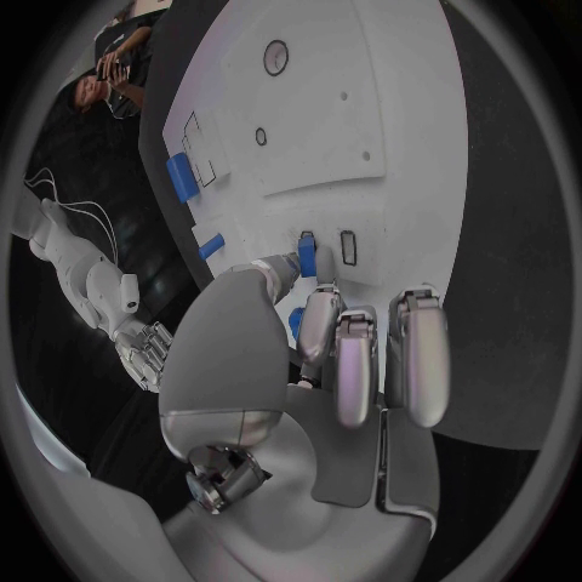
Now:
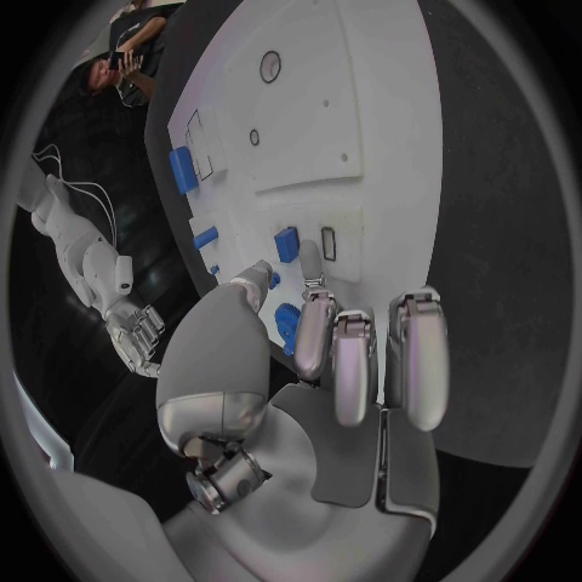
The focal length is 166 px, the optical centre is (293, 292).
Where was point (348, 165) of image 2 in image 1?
[370, 164]
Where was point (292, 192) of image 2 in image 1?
[306, 193]
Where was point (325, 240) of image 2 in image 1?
[344, 244]
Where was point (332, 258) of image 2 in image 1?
[352, 263]
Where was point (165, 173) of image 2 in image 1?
[163, 182]
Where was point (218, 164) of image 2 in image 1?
[221, 168]
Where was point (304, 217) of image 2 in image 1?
[321, 221]
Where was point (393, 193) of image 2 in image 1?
[417, 193]
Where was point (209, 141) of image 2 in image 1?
[209, 144]
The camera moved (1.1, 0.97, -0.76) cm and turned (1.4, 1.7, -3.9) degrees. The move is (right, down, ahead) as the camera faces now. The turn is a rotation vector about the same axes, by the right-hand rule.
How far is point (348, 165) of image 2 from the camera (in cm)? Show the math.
In image 1: (370, 164)
Lens distortion: too large to triangulate
Depth ≈ 8.8 cm
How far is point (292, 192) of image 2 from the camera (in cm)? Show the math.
In image 1: (306, 193)
Lens distortion: too large to triangulate
Depth ≈ 12.7 cm
